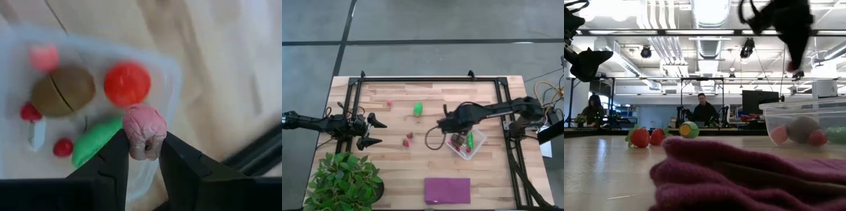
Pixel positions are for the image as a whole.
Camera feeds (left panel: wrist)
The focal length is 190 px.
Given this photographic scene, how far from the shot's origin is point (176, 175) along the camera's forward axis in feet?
0.258

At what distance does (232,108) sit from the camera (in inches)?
12.86

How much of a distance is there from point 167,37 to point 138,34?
0.039m

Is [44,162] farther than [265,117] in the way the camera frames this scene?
No

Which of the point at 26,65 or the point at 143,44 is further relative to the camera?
the point at 143,44

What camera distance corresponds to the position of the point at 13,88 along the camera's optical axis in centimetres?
20.8

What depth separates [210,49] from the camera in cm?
27.5

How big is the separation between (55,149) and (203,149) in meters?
0.240

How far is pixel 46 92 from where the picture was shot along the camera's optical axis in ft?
0.571

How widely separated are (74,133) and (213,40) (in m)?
0.230

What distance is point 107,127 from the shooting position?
8.72 inches

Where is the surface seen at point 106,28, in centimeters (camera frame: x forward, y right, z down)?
(22.1, -4.1, -9.0)

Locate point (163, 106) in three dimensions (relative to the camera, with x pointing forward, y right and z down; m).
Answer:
(0.281, 0.032, 0.002)

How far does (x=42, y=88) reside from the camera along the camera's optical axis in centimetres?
17.6

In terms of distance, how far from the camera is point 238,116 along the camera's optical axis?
0.337 meters

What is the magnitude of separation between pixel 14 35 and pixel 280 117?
17.67 inches

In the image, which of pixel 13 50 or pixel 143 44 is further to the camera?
pixel 143 44
